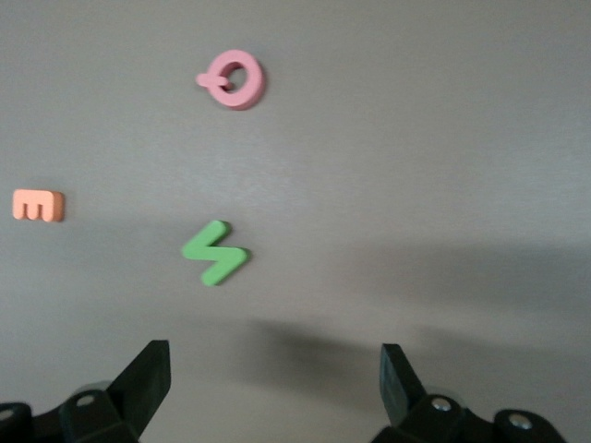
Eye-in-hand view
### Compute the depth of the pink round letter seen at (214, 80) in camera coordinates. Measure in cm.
21.1 cm from the camera.

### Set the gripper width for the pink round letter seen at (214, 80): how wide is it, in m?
0.036 m wide.

